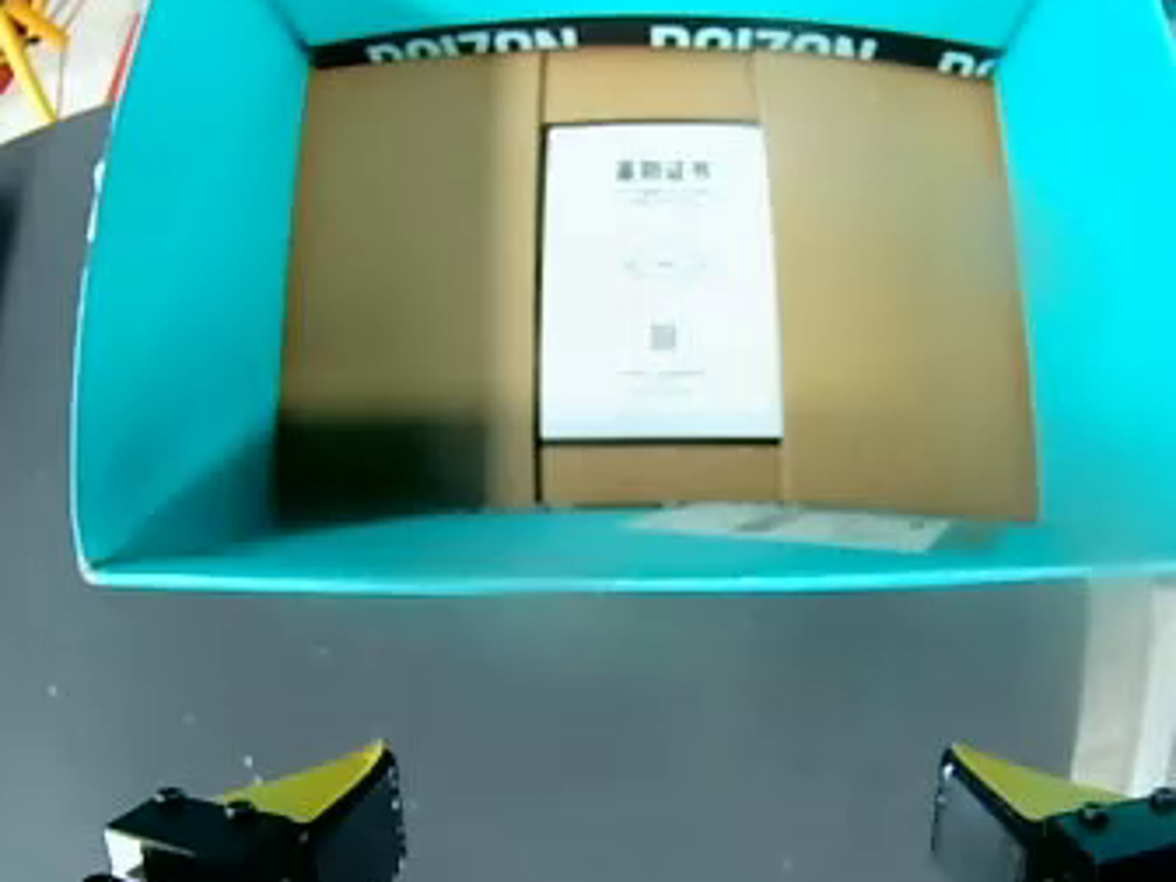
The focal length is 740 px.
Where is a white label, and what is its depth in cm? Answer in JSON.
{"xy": [656, 288], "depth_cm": 34.7}
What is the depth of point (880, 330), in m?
0.347
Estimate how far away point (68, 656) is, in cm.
34.6
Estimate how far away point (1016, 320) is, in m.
0.347
